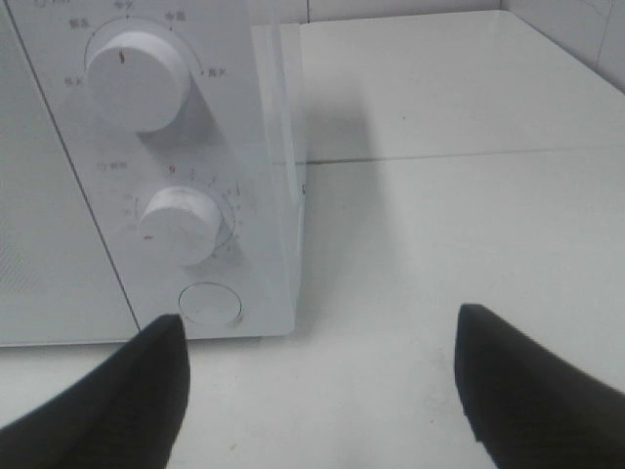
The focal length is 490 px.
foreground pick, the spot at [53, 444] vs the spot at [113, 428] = the spot at [53, 444]
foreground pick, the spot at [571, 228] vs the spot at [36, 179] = the spot at [36, 179]
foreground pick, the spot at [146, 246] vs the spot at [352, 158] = the spot at [146, 246]
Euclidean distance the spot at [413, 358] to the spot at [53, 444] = 25.9 centimeters
